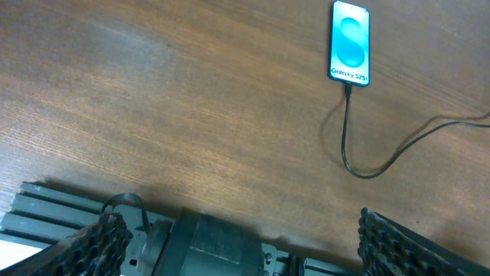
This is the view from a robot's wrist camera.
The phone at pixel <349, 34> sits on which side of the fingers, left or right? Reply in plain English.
The answer is right.

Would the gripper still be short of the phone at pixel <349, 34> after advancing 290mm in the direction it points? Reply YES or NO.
YES

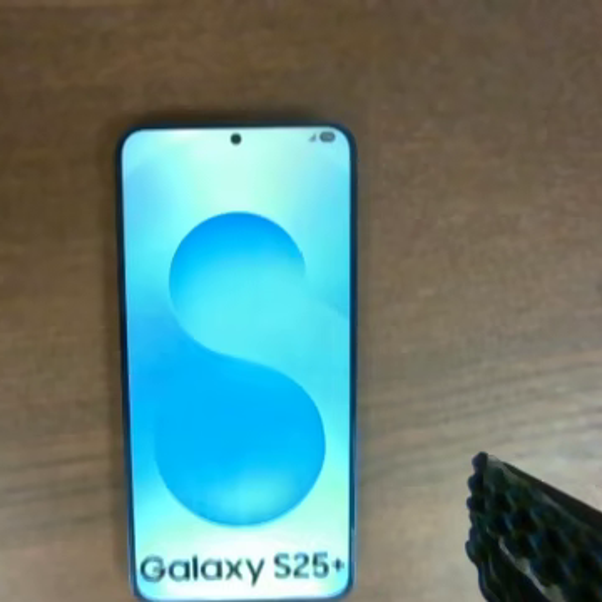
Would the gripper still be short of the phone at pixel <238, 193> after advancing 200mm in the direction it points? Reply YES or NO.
NO

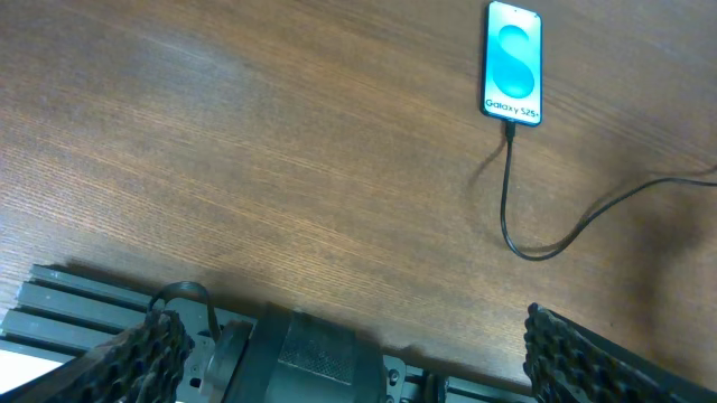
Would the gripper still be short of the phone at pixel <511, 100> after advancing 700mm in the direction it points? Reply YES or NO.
NO

